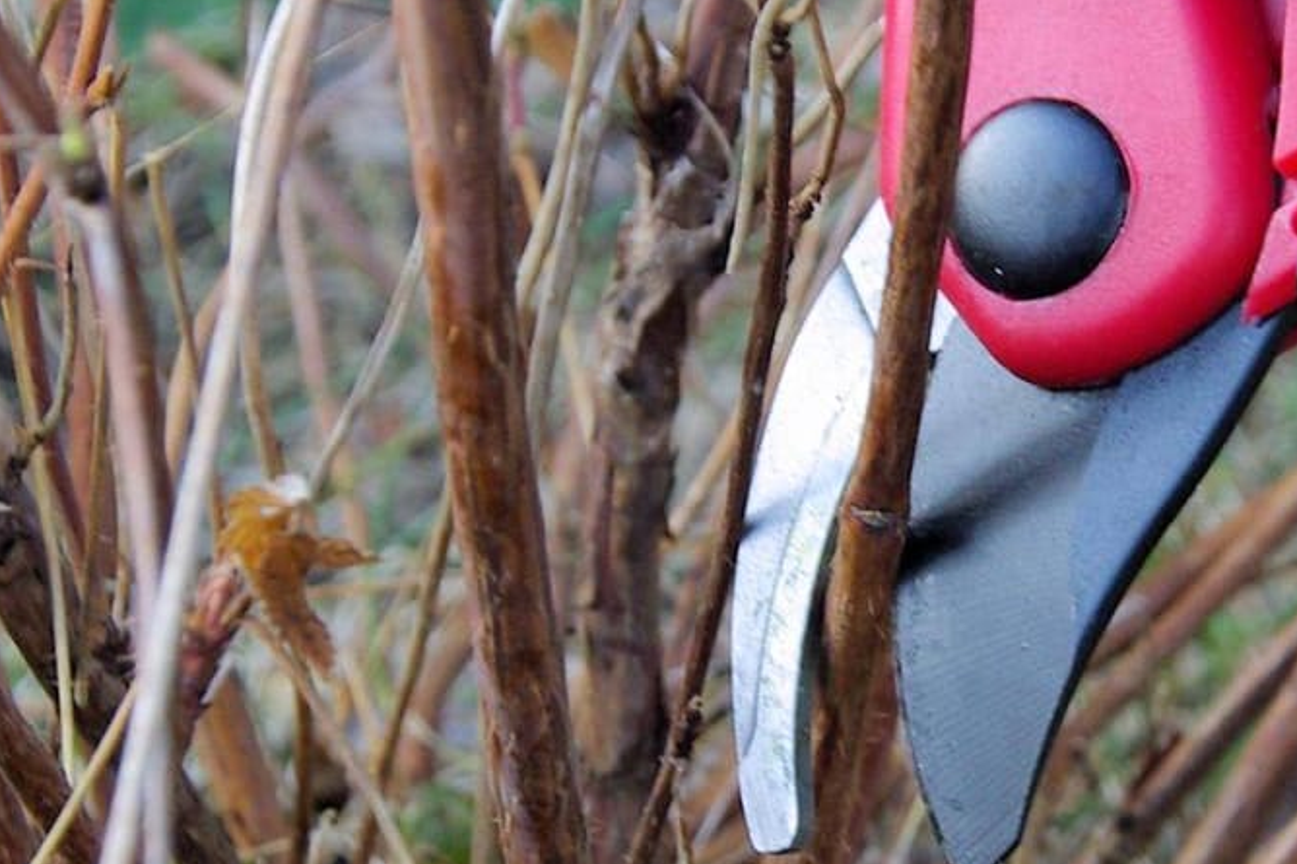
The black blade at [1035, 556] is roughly 1.9 centimetres across.
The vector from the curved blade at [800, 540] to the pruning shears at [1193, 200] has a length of 4.3 centimetres.
